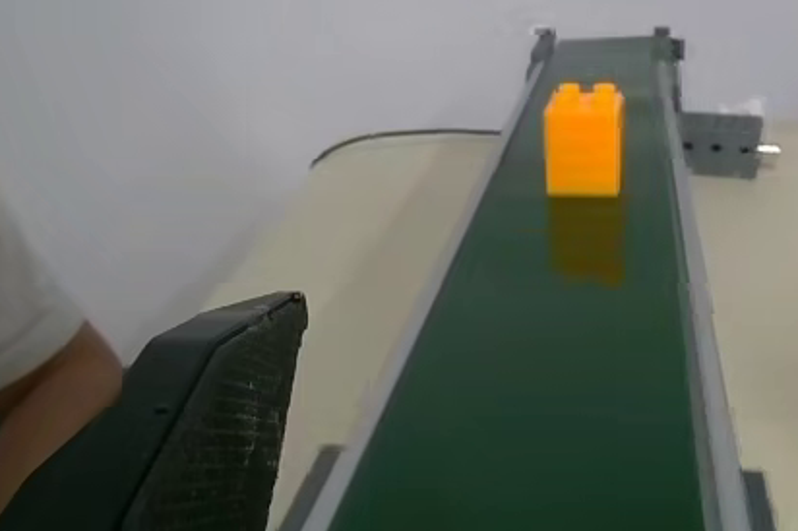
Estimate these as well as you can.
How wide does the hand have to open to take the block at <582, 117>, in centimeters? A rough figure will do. 3 centimeters.
